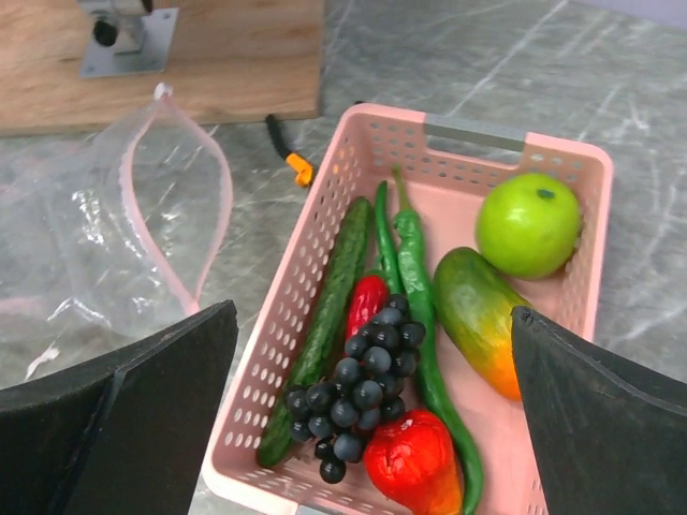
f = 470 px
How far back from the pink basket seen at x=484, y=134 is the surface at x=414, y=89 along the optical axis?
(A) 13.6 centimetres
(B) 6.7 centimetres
A

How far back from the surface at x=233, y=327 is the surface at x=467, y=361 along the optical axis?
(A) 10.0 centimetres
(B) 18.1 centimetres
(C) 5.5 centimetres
B

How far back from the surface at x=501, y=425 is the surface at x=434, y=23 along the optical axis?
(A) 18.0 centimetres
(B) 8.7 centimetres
A

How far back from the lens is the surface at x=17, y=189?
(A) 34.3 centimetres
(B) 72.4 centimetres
A

